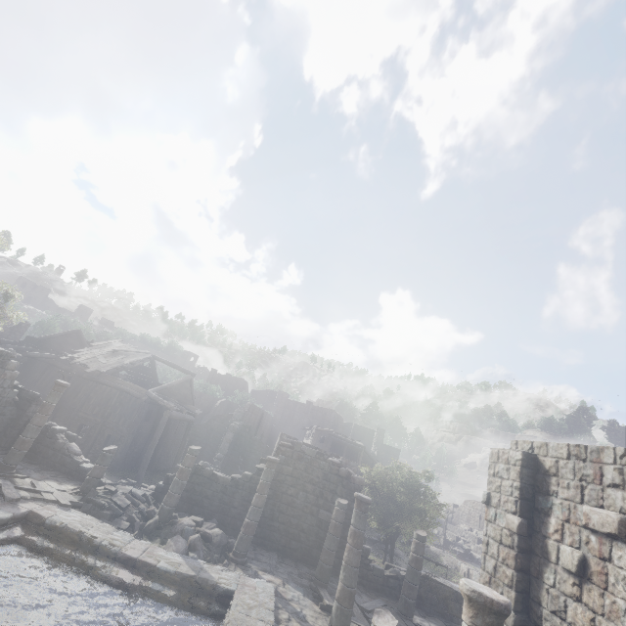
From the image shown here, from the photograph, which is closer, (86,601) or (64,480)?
(86,601)

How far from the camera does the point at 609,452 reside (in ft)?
20.2

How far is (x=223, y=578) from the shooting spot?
33.1 feet

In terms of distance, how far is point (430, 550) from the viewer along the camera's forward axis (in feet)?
125

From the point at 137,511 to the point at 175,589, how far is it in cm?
468

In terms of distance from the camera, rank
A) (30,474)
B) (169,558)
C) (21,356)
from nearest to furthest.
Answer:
(169,558), (30,474), (21,356)

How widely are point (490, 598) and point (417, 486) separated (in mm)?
27068

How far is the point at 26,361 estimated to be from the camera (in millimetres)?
26000

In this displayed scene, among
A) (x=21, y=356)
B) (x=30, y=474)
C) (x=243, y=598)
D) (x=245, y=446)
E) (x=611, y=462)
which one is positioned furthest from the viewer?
(x=245, y=446)

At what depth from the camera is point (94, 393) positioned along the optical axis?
24.4 m

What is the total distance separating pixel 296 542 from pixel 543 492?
12124 millimetres

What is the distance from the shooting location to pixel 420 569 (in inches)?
509

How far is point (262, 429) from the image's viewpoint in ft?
166

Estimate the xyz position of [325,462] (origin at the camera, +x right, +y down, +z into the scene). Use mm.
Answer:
(646, 7878, 16531)

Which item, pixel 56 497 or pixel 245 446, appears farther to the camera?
pixel 245 446

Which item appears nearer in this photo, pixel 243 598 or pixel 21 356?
pixel 243 598

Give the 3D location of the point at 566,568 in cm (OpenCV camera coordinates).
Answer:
(492, 496, 607)

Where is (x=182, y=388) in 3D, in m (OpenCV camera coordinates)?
(-11.97, 6.95, 28.70)

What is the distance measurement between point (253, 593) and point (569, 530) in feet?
29.1

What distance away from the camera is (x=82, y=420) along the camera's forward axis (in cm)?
2342

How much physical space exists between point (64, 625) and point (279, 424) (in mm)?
52150

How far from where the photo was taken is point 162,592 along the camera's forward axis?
9508mm

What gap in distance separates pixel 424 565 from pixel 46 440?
36142mm
